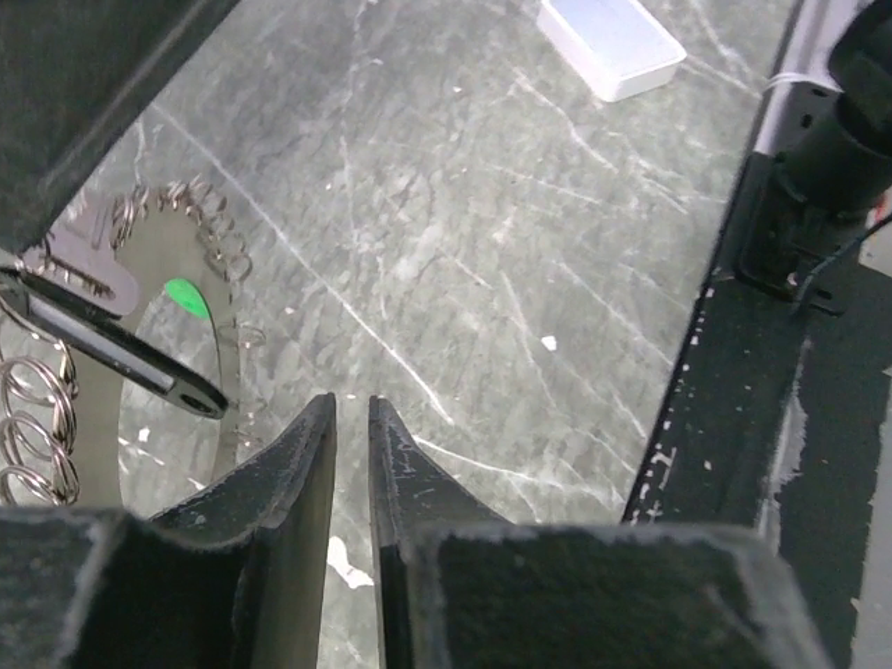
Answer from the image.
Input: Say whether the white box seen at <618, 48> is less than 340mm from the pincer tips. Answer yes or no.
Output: No
